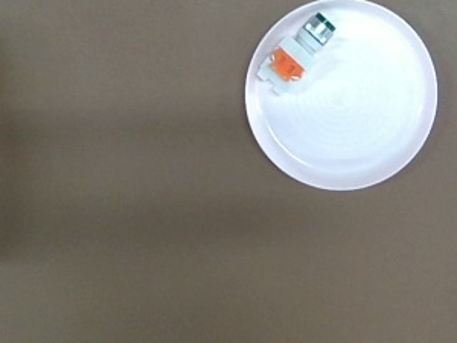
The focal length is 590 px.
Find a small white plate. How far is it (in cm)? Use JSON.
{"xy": [349, 125], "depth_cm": 58.3}
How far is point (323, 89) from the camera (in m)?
0.58
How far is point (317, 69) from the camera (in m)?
0.58
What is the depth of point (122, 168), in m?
0.60
